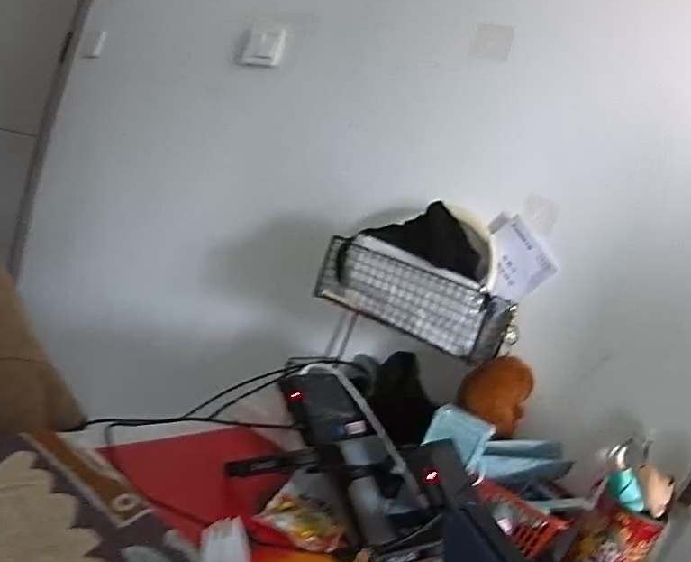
**When you look at this photo, can you tell me which of the two, the point at (17, 143) or the point at (208, 293), is positioned farther away from the camera that took it?**
point at (17, 143)

**When you look at this photo, can you tell me which of the two, the point at (503, 287) or the point at (222, 299), is positioned farther away from the camera that took it?**
point at (222, 299)

**When you look at this photo, can you tell me which of the two, the point at (629, 10) or the point at (188, 10), is positioned farther away from the camera that took it?**
point at (188, 10)

**How far does the point at (432, 321) lie from the point of view of this shot? (Unit: centimeters) Digits only.**
68.2

